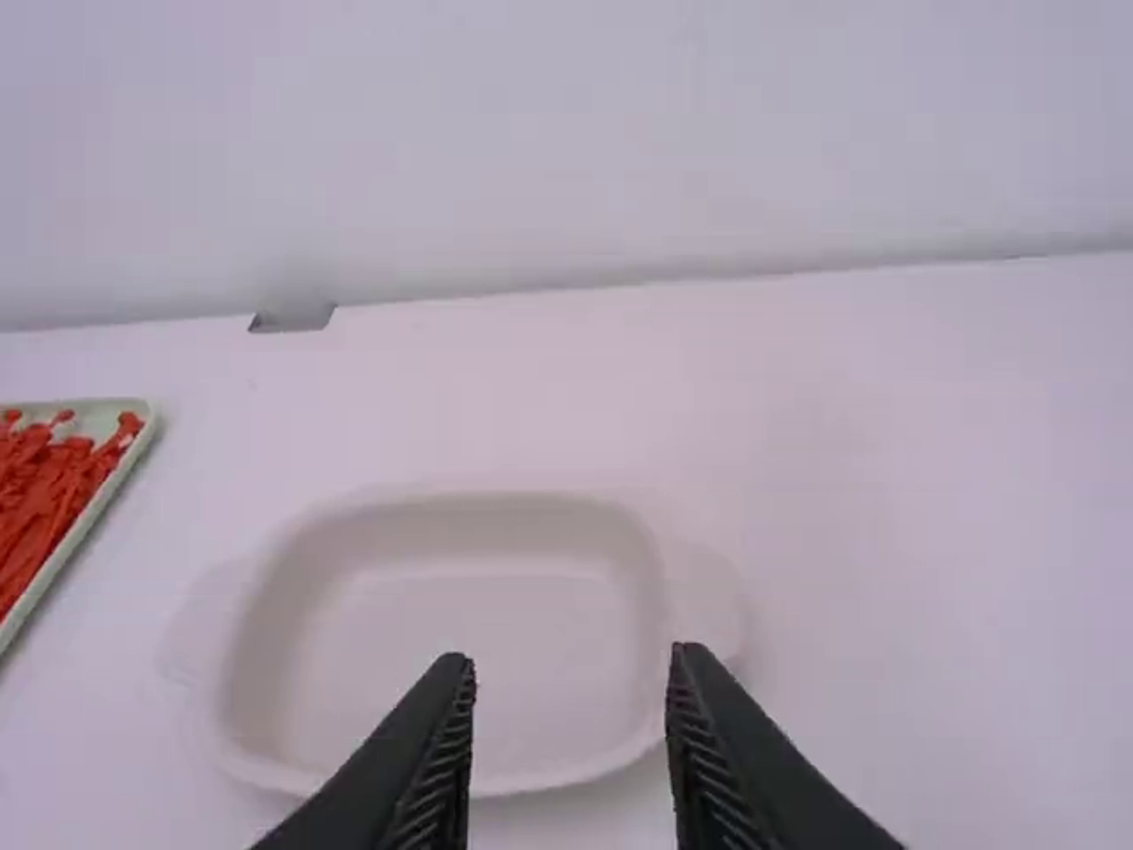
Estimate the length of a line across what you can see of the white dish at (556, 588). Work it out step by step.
Actual size ≈ 23.9 cm
Edge pixels: (167, 644), (740, 644)
Size in the image = 740 - 167 = 573 px
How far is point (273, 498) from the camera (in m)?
0.402
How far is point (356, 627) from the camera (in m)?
0.326
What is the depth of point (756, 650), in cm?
30.3
